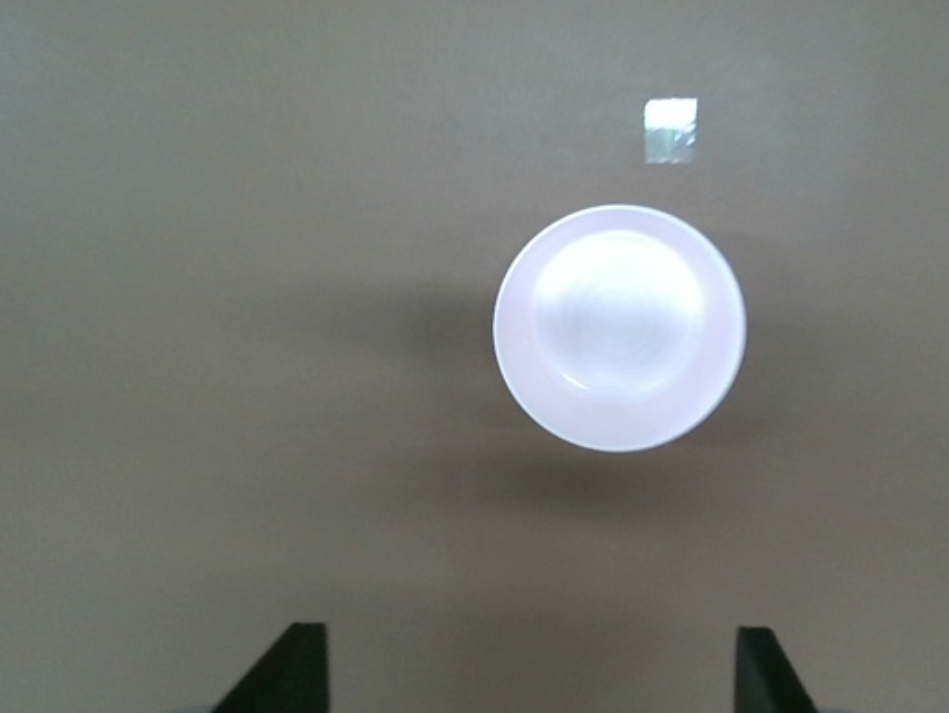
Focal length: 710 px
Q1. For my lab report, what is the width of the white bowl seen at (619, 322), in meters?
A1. approx. 0.12 m

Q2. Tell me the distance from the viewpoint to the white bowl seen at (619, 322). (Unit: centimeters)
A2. approx. 38 cm

